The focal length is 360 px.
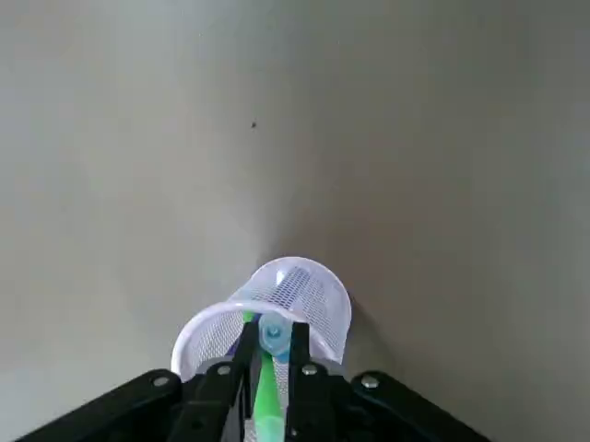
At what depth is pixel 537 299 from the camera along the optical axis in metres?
0.230

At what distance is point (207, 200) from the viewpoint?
267 millimetres

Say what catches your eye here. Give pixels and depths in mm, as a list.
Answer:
- pink cup (313, 294): 208 mm
- pen (272, 333): 160 mm

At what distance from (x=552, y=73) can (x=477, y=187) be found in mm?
75

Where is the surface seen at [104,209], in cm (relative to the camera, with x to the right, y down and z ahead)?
(-15.6, -1.4, 28.9)

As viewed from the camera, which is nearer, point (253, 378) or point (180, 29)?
point (253, 378)

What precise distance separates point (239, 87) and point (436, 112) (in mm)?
131

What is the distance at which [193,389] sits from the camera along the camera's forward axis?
101 mm

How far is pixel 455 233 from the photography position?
23.3 centimetres

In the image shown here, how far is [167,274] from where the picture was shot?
0.944 feet

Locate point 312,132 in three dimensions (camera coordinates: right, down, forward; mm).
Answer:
(11, -63, 241)

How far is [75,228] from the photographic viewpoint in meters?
0.299

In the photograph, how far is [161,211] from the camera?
278 millimetres

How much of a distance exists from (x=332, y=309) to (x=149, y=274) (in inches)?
6.32

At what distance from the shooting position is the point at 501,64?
0.687 ft

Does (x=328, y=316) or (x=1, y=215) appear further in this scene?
(x=1, y=215)

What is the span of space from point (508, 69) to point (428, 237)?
110 millimetres

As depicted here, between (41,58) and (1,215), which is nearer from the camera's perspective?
(41,58)
